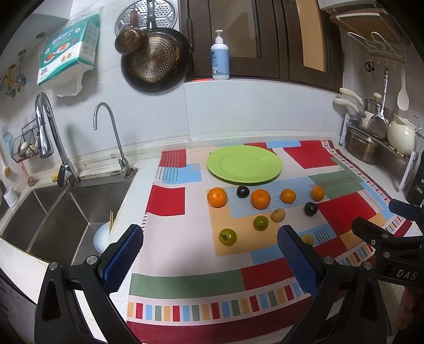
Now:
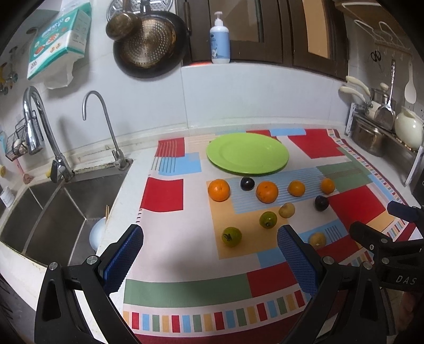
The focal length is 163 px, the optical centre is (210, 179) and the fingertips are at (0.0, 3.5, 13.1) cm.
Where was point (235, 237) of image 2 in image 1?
[230, 237]
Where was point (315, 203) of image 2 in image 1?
[305, 209]
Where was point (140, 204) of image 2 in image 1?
[146, 208]
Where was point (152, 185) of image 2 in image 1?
[156, 192]
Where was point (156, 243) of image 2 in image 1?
[159, 243]
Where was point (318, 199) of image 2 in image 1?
[308, 205]
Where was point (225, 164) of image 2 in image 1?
[223, 174]
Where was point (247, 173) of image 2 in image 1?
[243, 182]
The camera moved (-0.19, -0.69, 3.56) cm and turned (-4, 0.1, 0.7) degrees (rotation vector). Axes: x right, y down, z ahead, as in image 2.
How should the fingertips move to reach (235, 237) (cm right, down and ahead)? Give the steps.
Match in image 1: (230, 237)
Lens distortion: small
Corrected for the turn = (230, 237) rotated by (4, -0.1, -0.7) degrees = (230, 224)
Disparity in y = 224 − 237 = -13 px
Pixels from centre = 224 − 179 = 45 px
Depth = (focal length × move down − pixels from centre × move ahead) / disparity = (163 × (-0.69) − 45 × 3.56) / (-13) = (-112.47 − 160.2) / (-13) = -272.67 / (-13) = 21.0 cm
Right of the camera ≈ 3.4 cm
Down from the camera ≈ 7.9 cm
Offset = (right, down, depth) − fingertips = (3.4, 7.9, 21.0) − (0.0, 3.5, 13.1) = (3.4, 4.4, 7.9) cm
Between the fingers? no
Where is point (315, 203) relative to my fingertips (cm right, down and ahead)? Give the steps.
Match in image 1: (305, 209)
Lens distortion: too large to triangulate
Estimated depth ≈ 25.2 cm
Right of the camera ≈ 19.4 cm
Down from the camera ≈ 4.5 cm
Offset = (right, down, depth) − fingertips = (19.4, 4.5, 25.2) − (0.0, 3.5, 13.1) = (19.4, 1.0, 12.1) cm
Between the fingers? no
